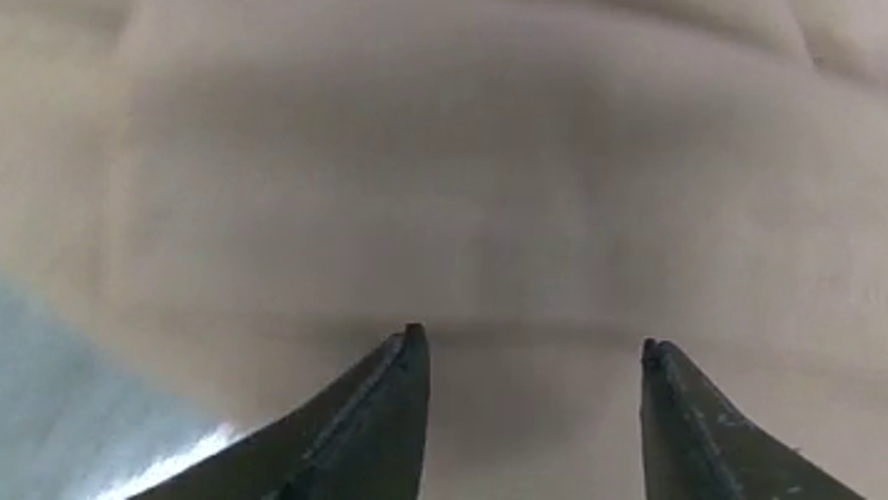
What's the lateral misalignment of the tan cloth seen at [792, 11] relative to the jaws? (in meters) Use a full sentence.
The left/right displacement of the tan cloth seen at [792, 11] relative to the tool tip is 0.046 m to the right.
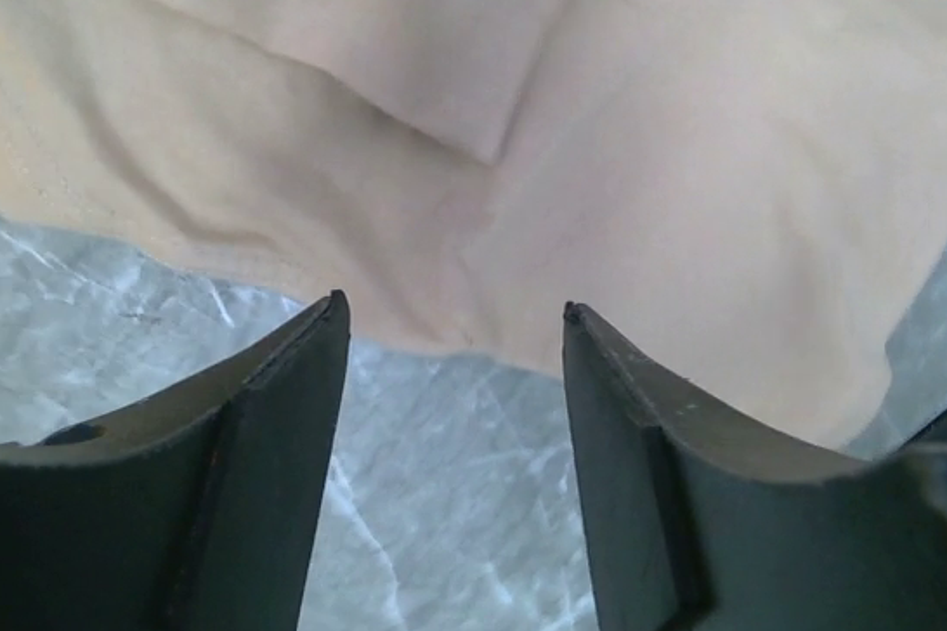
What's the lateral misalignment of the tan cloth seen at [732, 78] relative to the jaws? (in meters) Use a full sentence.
The left/right displacement of the tan cloth seen at [732, 78] relative to the tool tip is 0.091 m to the right.
